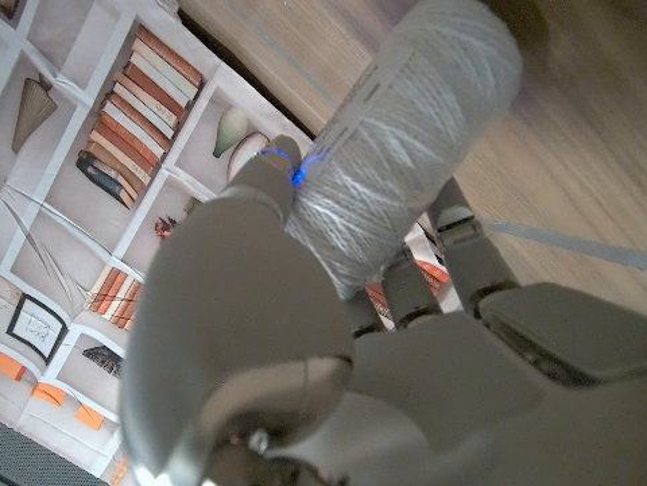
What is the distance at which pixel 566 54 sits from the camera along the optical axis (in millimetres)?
111

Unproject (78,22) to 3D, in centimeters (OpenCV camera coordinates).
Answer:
(-39.9, -32.9, 45.8)

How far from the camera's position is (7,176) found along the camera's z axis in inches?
19.18

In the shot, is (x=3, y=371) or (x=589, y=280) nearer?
(x=589, y=280)

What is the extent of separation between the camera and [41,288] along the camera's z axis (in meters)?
0.524

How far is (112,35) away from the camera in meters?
0.466

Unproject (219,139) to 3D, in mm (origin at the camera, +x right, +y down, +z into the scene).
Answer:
(-187, -166, 517)

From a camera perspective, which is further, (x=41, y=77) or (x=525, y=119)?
(x=41, y=77)

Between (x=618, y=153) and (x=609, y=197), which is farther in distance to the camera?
(x=609, y=197)

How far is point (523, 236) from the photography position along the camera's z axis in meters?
0.262

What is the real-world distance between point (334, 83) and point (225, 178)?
0.317 m

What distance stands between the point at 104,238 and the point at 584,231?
65.2 cm

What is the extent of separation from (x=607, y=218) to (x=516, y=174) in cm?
4.6

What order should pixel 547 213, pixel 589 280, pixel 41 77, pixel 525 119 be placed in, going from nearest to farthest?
pixel 525 119
pixel 547 213
pixel 589 280
pixel 41 77

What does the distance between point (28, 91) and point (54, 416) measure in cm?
60.2

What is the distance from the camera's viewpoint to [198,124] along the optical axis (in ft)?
1.648

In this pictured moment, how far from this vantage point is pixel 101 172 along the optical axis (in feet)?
1.654

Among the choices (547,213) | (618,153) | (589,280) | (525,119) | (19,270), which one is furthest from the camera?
(19,270)

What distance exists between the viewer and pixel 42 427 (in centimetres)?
57.4

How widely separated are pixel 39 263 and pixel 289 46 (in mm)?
600

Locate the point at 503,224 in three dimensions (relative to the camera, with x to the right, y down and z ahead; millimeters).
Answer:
(150, -13, 273)

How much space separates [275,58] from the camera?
0.349 meters

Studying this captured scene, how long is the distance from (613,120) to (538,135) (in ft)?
0.110
